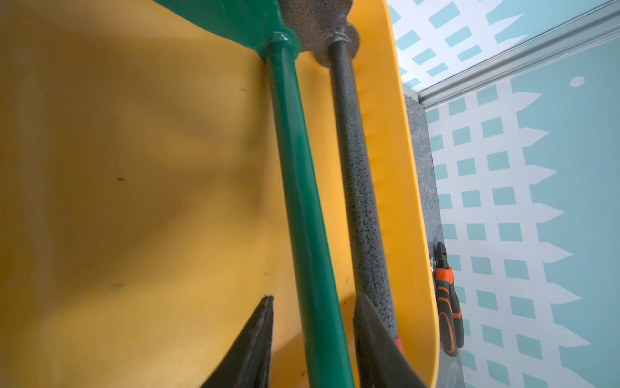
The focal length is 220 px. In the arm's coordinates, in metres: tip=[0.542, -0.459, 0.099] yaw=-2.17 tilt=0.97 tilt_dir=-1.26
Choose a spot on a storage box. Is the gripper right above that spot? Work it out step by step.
Storage box: pixel (134, 168)
Going straight down, the gripper lands at: (240, 288)
Error right in the image ≈ -0.068 m
Error up in the image ≈ 0.065 m
Image right, in the arm's axes = (cos(yaw), sin(yaw)) = (cos(-2.17), sin(-2.17)) = (-0.564, -0.826)
Image up, in the arm's axes = (-sin(yaw), cos(yaw)) = (0.826, -0.564)
Move = error right × image right + error up × image up = -0.068 × (-0.564, -0.826) + 0.065 × (0.826, -0.564) = (0.092, 0.020) m
Target = tip + move = (0.542, -0.459) + (0.092, 0.020) = (0.634, -0.439) m
Length of the move = √(0.092² + 0.020²) = 0.094 m
Lined up (within 0.02 m)? 0.094 ≥ 0.02, so no
